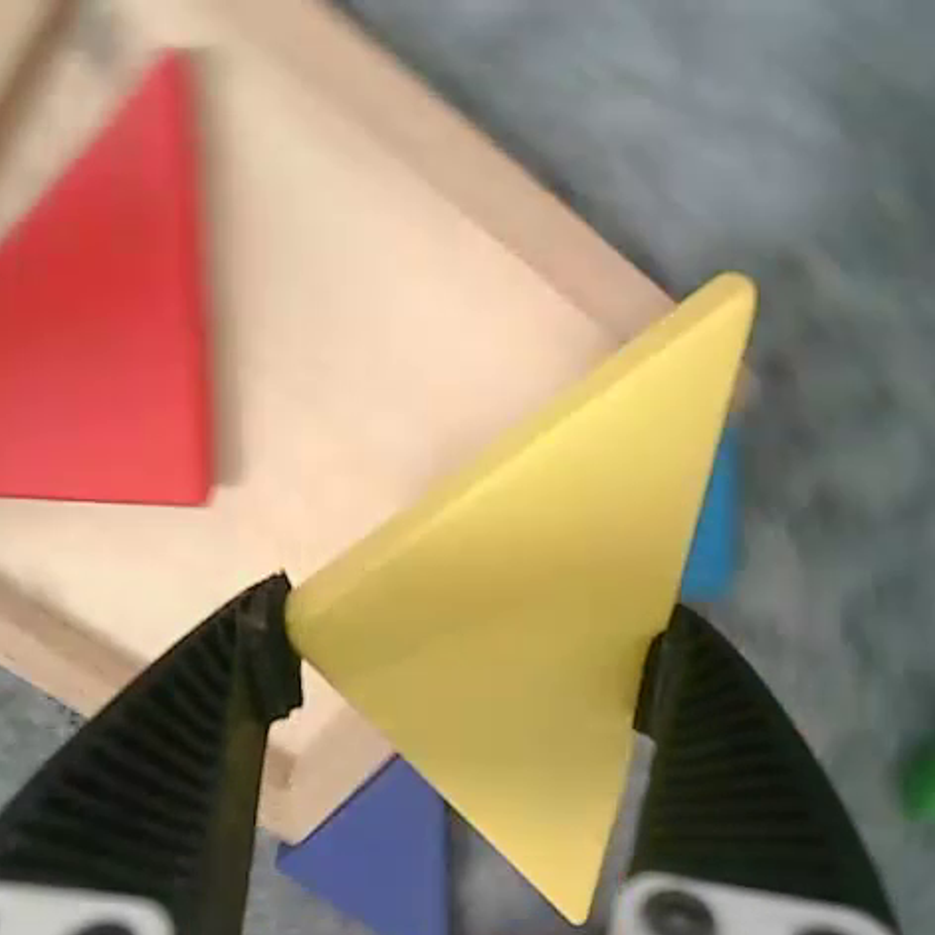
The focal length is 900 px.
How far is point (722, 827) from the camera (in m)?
0.084
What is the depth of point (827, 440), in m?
0.156
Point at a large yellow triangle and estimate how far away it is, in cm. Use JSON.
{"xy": [525, 597], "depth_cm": 11.6}
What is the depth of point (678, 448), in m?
0.111
